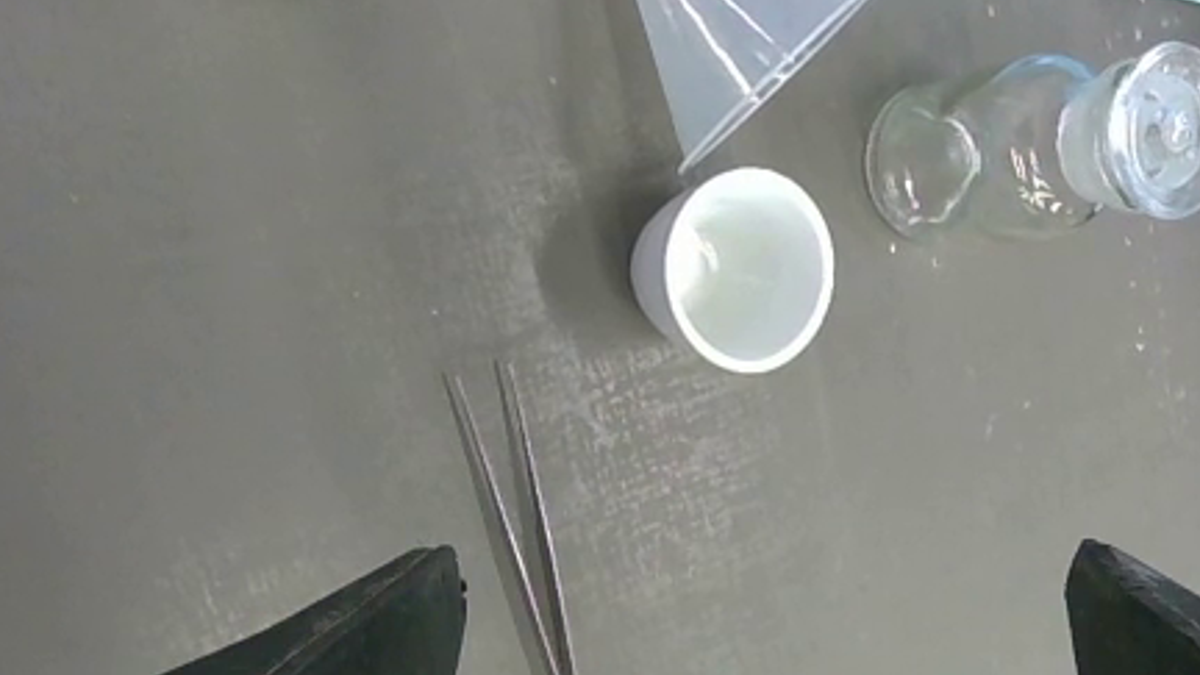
Question: If pixels are streamed from the bottom row upward, does the funnel arrive after the cup?
A) no B) yes
Answer: B)

Question: If you crop this photo a little at a time from the bottom edge, which of the cup or the funnel gets cut off first?
A) the funnel B) the cup
Answer: B)

